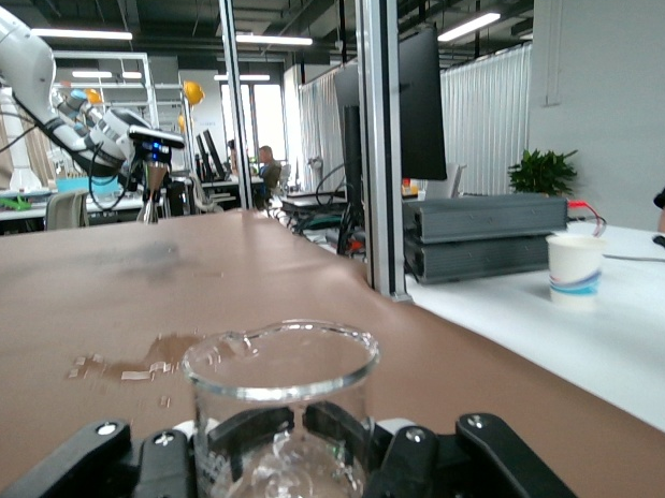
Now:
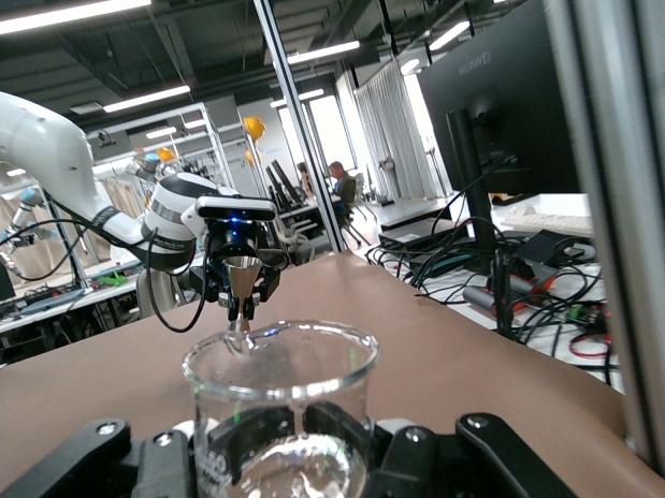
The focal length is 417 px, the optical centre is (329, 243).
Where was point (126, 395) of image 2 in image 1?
[40, 266]
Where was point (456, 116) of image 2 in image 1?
[349, 110]
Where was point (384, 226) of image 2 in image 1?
[288, 196]
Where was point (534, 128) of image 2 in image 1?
hidden
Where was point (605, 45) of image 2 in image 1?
[372, 62]
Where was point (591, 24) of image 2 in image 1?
[368, 51]
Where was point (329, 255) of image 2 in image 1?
[237, 211]
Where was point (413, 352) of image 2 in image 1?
[277, 258]
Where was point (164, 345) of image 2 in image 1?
[76, 245]
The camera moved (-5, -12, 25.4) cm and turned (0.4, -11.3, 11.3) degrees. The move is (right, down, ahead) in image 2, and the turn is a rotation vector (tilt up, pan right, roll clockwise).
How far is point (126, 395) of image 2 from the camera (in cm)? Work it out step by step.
Same point in image 1: (40, 266)
Lens distortion: small
Corrected for the turn = (40, 266) rotated by (-0.4, 11.3, -11.3) degrees = (157, 309)
Disparity in y = 309 − 395 = -86 px
Pixels from centre = 309 − 243 = 66 px
Depth = (focal length × move down − pixels from centre × move ahead) ÷ disparity = (417 × (-12) − 66 × 25.4) ÷ (-86) = (-5004 − 1676.4) ÷ (-86) = -6680.4 ÷ (-86) = 77.7 cm
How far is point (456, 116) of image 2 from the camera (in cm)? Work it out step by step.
Same point in image 1: (349, 110)
Lens distortion: small
Corrected for the turn = (349, 110) rotated by (-0.4, 11.3, -11.3) degrees = (405, 101)
Disparity in x = 405 − 456 = -51 px
Pixels from centre = 405 − 329 = 76 px
Depth = (focal length × move right − pixels from centre × move ahead) ÷ disparity = (417 × (-5) − 76 × 25.4) ÷ (-51) = (-2085 − 1930.4) ÷ (-51) = -4015.4 ÷ (-51) = 78.7 cm
